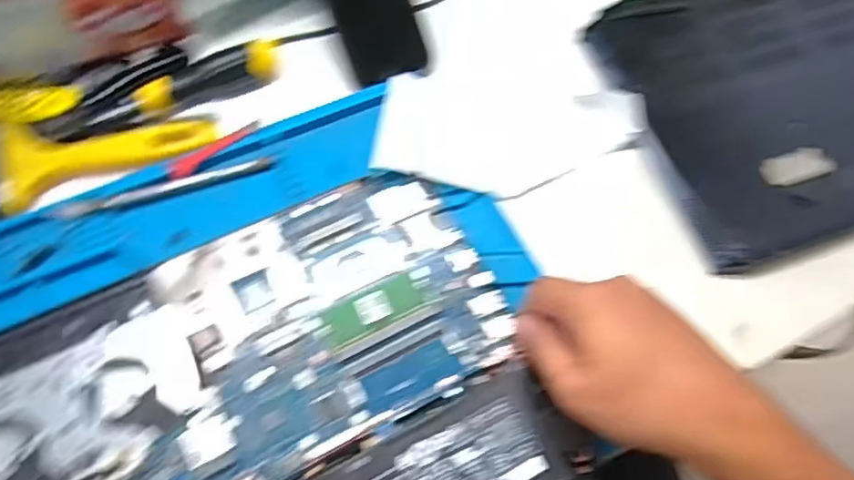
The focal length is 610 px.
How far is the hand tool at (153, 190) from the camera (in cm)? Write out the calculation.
Opposite edges: (59, 214), (273, 166)
True span across the view ~ 15.6 cm
Span in pixels = sqrt((273 - 59)**2 + (214 - 166)**2) = 219 px
Distance = focal length * true span / span in pixels = 610 * 15.6 / 219 = 43.5 cm
